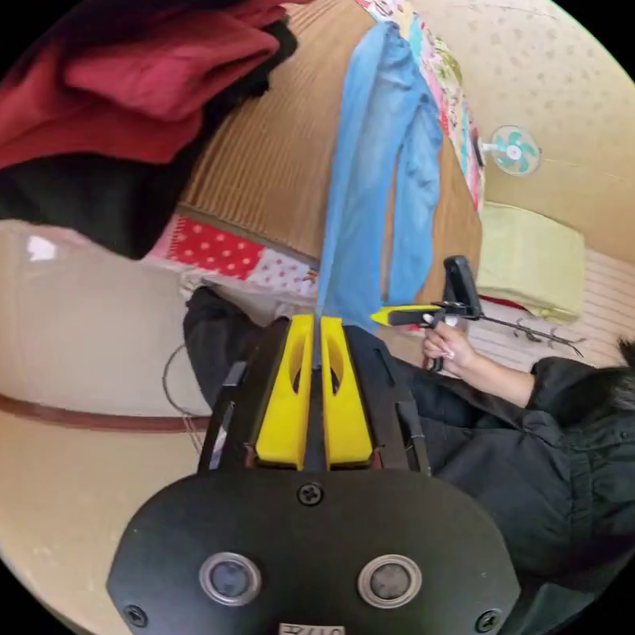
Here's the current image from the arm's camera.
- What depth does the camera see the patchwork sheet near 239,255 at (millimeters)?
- ~266 mm
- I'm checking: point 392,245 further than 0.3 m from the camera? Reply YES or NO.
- YES
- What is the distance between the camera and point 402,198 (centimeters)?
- ~46.8 cm
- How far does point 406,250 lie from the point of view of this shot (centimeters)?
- ~51.6 cm
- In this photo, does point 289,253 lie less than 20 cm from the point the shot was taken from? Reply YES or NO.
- NO
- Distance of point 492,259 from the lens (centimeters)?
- ~164.8 cm
